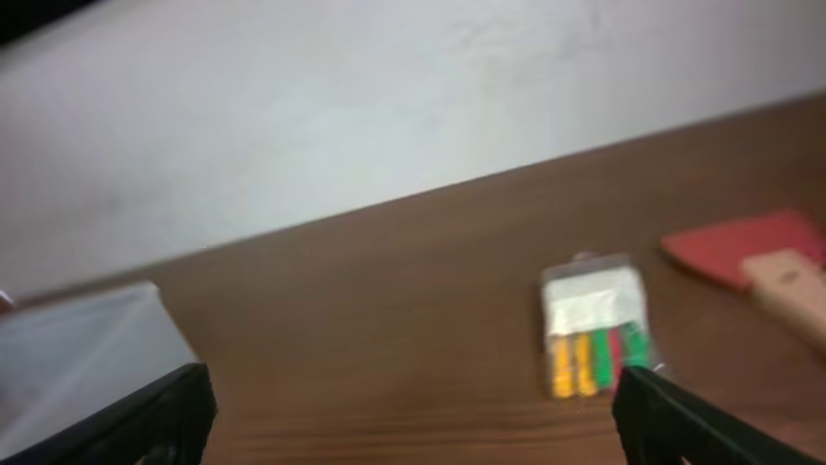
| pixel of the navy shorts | not in view |
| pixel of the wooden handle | (789, 286) |
